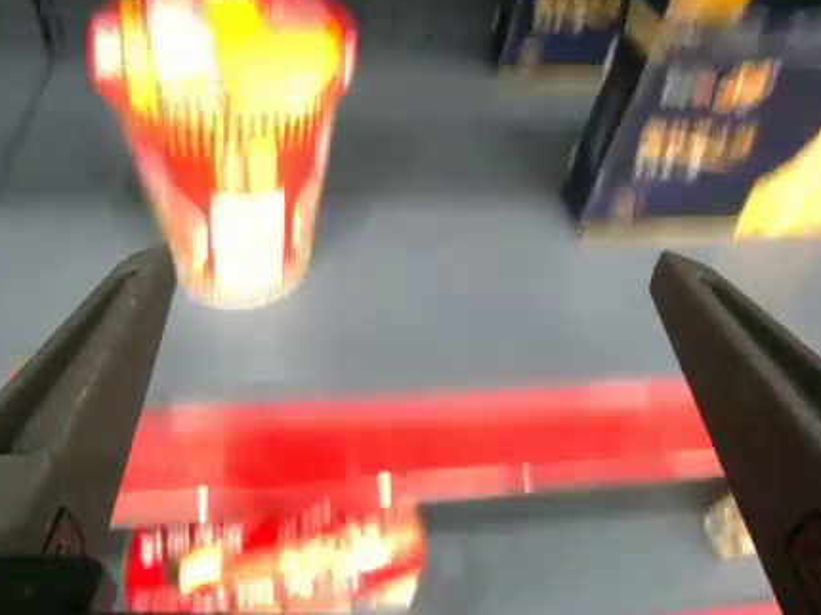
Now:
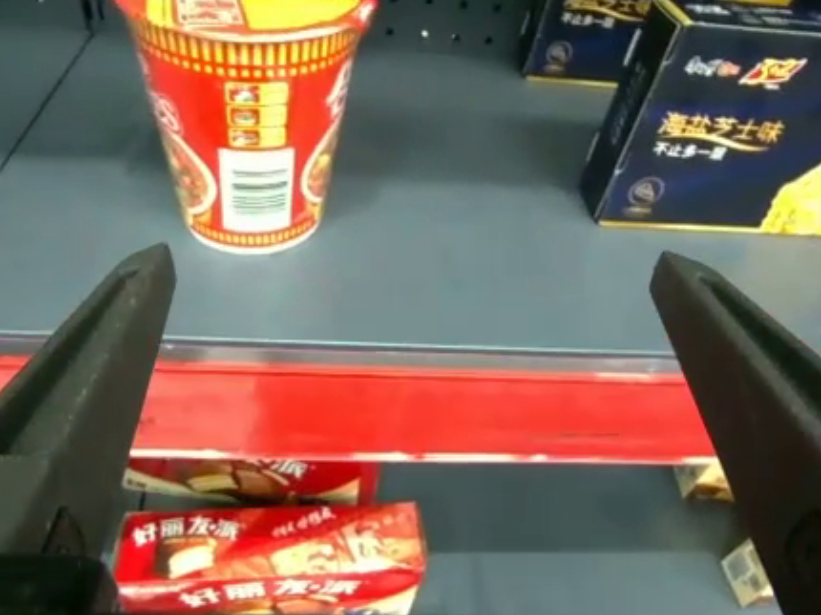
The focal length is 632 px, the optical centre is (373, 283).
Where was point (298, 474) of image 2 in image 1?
hidden
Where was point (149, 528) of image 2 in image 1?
[156, 540]
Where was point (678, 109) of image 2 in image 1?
[659, 115]
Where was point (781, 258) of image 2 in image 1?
[753, 260]
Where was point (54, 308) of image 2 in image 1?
hidden
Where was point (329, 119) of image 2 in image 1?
[316, 160]
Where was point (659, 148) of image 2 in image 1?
[641, 153]
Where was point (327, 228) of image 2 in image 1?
[318, 265]
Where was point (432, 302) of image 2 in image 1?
[429, 330]
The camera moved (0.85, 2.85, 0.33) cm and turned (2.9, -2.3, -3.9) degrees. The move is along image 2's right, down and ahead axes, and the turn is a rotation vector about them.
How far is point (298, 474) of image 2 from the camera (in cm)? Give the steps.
Same point in image 1: hidden, so can't triangulate
Depth ≈ 56.4 cm
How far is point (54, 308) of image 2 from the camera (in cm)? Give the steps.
Same point in image 1: hidden, so can't triangulate
Depth ≈ 24.9 cm
